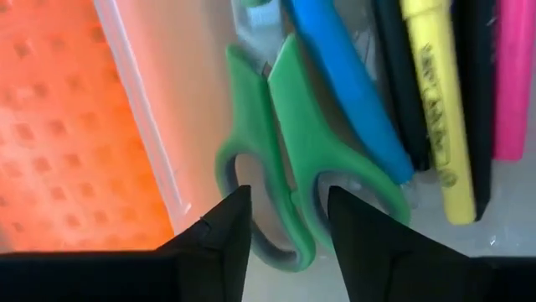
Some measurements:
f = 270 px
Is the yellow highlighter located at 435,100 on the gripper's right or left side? The yellow highlighter located at 435,100? right.
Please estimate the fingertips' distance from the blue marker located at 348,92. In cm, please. 4.8 centimeters from the fingertips.
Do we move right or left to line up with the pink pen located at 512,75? Right.
